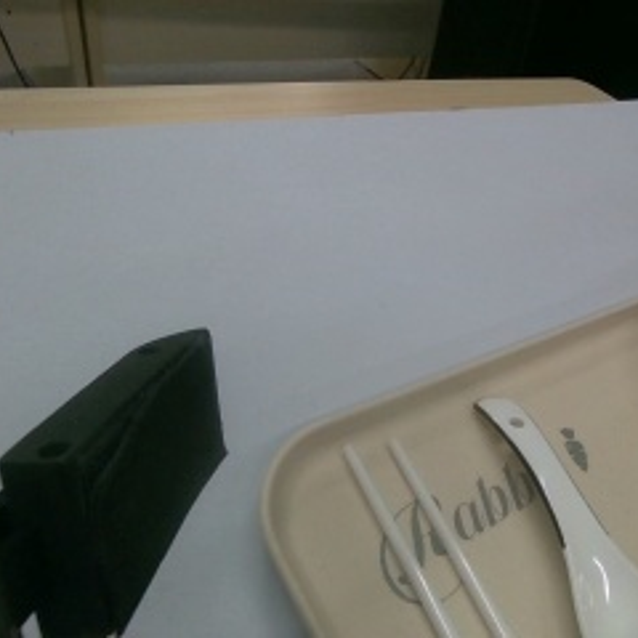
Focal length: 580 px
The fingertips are 99 millimeters off the tabletop.
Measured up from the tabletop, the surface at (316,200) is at 0 millimeters.
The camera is 176 millimeters above the tabletop.
